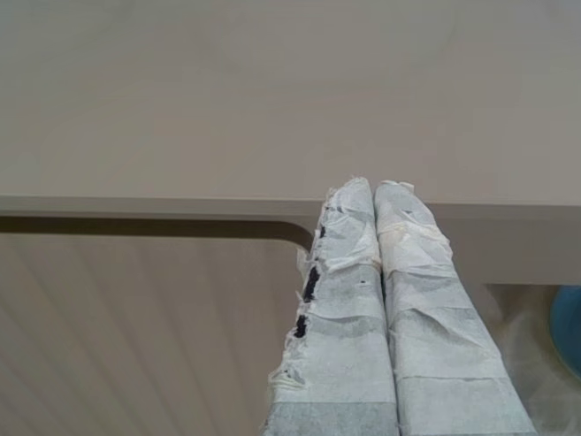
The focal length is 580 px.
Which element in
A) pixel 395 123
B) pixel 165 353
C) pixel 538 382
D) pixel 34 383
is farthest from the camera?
pixel 538 382

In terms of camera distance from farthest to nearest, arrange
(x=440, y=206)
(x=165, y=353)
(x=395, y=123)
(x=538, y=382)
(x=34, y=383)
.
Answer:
(x=538, y=382)
(x=34, y=383)
(x=165, y=353)
(x=395, y=123)
(x=440, y=206)

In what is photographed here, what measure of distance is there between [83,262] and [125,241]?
0.138 feet

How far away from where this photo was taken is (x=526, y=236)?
34.2 cm

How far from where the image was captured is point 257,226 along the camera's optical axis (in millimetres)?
359

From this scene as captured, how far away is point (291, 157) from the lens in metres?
0.365

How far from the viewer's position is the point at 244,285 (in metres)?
0.401

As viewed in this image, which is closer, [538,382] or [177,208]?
[177,208]

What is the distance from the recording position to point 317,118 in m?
0.389

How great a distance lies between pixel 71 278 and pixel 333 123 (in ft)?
0.695

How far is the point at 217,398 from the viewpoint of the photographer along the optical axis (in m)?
0.556

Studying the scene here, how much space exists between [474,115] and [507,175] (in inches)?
2.34

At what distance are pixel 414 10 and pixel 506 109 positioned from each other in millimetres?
140

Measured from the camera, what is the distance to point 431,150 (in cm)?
36.1

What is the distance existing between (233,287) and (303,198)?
0.333 ft

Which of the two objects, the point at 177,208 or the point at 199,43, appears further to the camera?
the point at 199,43

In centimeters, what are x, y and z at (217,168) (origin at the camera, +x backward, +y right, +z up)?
(-36.2, -4.5, 3.0)

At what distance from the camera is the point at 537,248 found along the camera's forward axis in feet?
1.155

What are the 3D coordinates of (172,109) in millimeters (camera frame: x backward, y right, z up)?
(-404, -81, 75)

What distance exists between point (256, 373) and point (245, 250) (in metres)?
0.183

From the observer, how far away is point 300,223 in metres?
0.355

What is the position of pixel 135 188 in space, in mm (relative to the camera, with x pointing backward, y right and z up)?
(-353, -93, 17)

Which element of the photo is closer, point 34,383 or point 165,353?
point 165,353
